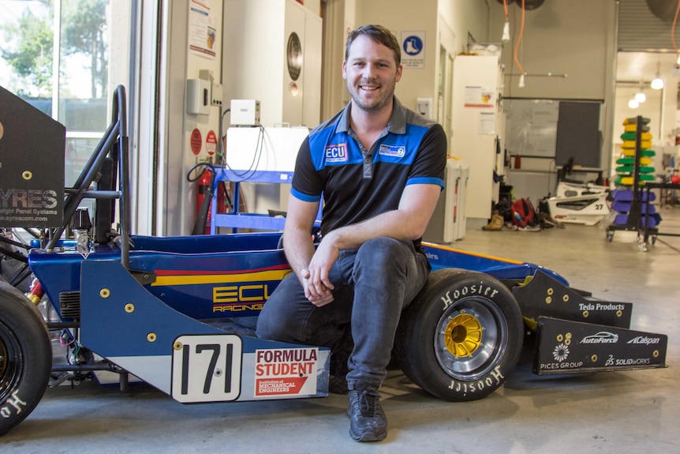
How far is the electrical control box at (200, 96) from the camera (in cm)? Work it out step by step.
Edges: (198, 78), (198, 114)
Actual span ≈ 27.4 cm
Apparent span = 114 - 78 = 36 px
Focal length ≈ 710 px
Distance from the camera = focal length · actual span / apparent span = 710 · 27.4 / 36 = 540.4 cm
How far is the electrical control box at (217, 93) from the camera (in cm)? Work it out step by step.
Edges: (217, 83), (216, 106)
Actual span ≈ 18.4 cm
Apparent span = √((217 - 216)² + (106 - 83)²) = 23 px
Distance from the camera = focal length · actual span / apparent span = 710 · 18.4 / 23 = 568.0 cm
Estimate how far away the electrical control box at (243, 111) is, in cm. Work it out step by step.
Edges: (229, 113), (260, 113)
Actual span ≈ 24.1 cm
Apparent span = 260 - 229 = 31 px
Distance from the camera = focal length · actual span / apparent span = 710 · 24.1 / 31 = 552.0 cm
